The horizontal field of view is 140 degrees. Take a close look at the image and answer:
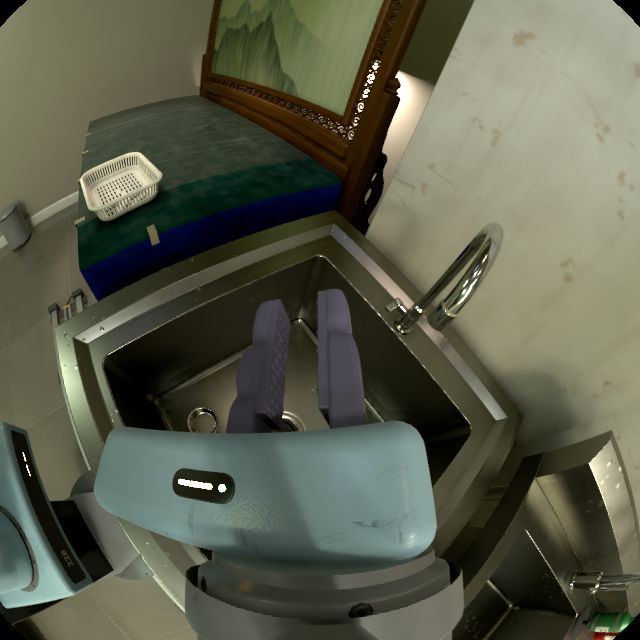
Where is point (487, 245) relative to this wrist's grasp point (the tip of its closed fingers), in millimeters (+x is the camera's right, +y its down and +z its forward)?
(158, -63, 87)

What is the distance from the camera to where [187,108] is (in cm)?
114.5

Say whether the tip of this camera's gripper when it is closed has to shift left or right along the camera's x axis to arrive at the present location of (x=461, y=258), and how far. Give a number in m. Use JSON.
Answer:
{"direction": "right", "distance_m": 0.211}

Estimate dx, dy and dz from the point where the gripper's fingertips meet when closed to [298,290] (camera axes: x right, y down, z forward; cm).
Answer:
(-5.4, -6.7, 52.9)

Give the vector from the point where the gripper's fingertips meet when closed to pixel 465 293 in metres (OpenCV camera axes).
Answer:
(0.129, -0.017, 0.088)

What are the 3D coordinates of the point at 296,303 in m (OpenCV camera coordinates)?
(-0.063, -0.044, 0.700)

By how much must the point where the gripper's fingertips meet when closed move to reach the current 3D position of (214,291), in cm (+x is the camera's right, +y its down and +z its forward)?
(-19.7, -4.6, 34.0)

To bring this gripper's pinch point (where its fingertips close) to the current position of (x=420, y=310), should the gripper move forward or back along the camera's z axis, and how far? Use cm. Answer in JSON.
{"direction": "forward", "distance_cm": 33.3}

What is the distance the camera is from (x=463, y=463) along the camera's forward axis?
1.269 ft

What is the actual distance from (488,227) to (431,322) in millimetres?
137

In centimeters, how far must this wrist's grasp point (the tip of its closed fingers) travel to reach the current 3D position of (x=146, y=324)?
40.8

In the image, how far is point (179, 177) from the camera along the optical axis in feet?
2.261

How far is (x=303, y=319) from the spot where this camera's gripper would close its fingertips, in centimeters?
66.9

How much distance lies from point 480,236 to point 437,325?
167 millimetres

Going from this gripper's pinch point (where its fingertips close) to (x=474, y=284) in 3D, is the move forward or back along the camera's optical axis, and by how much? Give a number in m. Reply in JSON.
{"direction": "forward", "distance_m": 0.084}

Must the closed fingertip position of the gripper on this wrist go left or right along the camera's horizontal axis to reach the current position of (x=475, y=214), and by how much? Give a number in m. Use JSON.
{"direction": "right", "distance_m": 0.282}

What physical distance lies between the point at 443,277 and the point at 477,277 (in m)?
0.194

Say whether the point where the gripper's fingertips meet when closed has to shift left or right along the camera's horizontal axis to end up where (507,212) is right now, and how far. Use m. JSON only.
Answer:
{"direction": "right", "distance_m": 0.319}

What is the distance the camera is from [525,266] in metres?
0.354

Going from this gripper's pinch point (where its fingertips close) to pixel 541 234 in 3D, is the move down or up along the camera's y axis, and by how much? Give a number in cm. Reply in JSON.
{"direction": "up", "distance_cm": 13.4}
